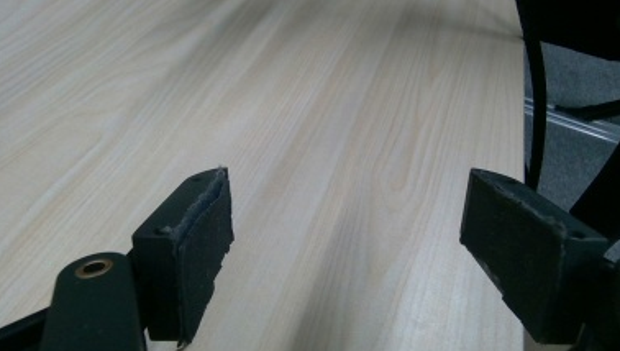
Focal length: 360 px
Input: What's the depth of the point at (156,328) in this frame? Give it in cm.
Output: 7.2cm from the camera.
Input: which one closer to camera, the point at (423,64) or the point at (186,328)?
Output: The point at (186,328) is closer.
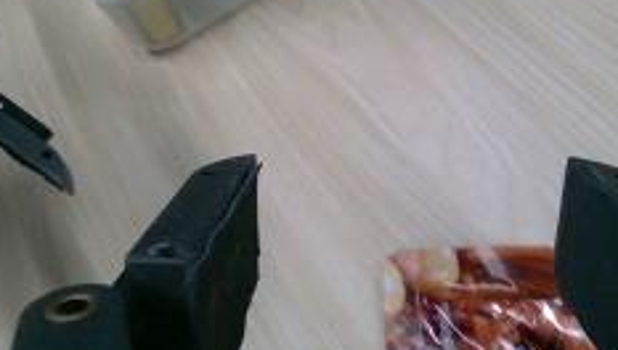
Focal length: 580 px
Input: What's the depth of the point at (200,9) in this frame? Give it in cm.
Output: 32.6cm from the camera.
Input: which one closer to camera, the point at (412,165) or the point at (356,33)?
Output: The point at (412,165) is closer.
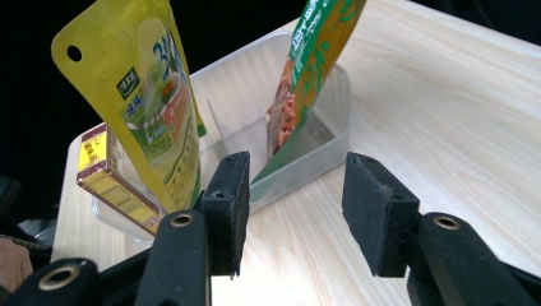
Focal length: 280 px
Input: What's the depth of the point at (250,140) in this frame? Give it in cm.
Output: 34.6cm from the camera.
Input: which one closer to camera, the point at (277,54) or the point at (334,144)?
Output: The point at (334,144) is closer.
